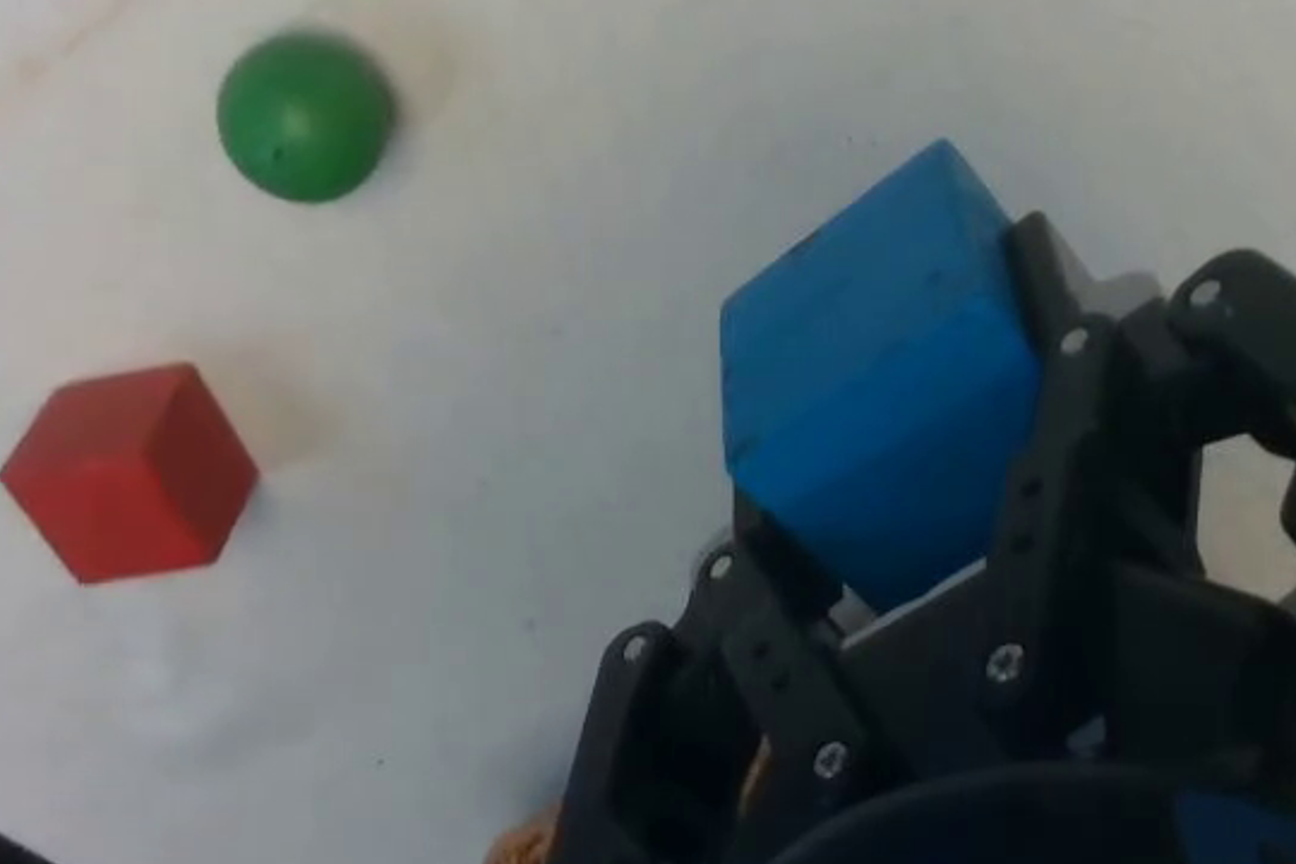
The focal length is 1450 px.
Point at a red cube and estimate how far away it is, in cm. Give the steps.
Location: (130, 471)
Endpoints: (73, 382), (185, 567)
Size in the image = sqrt((185 - 73)^2 + (567 - 382)^2) = 216 px
Actual size ≈ 7.3 cm
Distance from the camera = focal length * actual size / size in the image = 1450 * 7.3 / 216 = 49.0 cm
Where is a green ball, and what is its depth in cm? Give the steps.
Location: (308, 106)
Endpoints: (246, 176), (366, 55)
Size in the image = sqrt((366 - 246)^2 + (176 - 55)^2) = 170 px
Actual size ≈ 4.5 cm
Distance from the camera = focal length * actual size / size in the image = 1450 * 4.5 / 170 = 38.4 cm
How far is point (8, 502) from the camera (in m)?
0.526
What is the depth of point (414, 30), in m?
0.397
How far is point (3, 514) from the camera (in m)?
0.529
